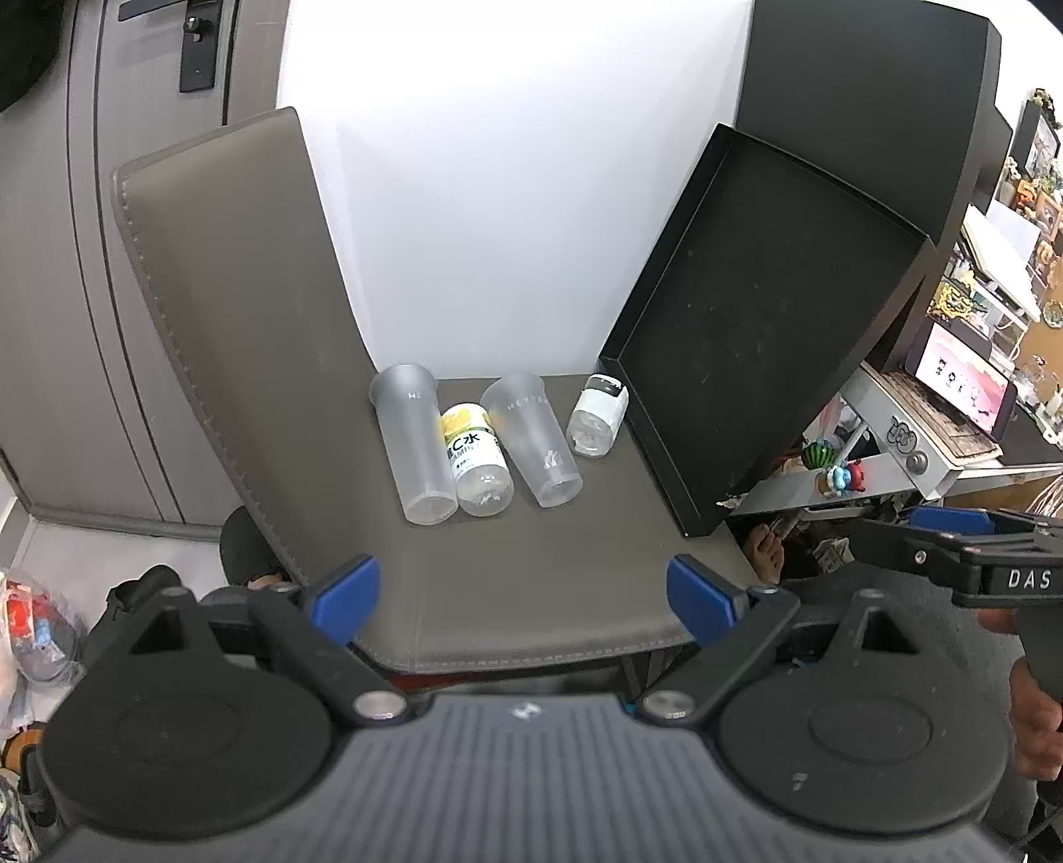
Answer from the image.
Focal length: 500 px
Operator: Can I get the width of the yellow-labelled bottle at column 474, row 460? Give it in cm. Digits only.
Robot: 6
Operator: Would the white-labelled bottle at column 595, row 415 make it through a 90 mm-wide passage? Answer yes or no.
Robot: yes
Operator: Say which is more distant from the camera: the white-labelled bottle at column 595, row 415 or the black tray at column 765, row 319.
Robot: white-labelled bottle
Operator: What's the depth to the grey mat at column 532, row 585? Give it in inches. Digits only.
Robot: 19
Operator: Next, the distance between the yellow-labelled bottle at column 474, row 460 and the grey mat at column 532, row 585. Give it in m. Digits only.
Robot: 0.15
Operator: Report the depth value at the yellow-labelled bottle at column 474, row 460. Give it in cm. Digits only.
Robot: 53
